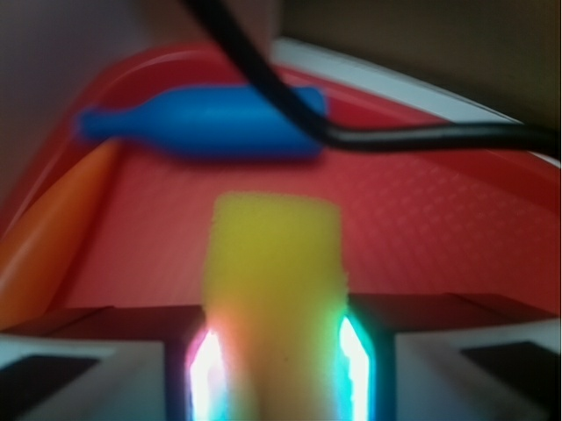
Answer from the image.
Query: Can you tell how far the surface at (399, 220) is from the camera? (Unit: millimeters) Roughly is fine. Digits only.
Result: 154
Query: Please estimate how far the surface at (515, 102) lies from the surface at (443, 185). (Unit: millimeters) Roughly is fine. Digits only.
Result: 95
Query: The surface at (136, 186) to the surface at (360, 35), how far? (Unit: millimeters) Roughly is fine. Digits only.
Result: 171
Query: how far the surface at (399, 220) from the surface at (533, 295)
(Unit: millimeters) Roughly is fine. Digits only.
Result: 84
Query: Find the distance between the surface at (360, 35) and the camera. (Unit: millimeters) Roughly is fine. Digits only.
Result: 184
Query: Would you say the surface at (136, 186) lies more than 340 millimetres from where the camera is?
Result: No
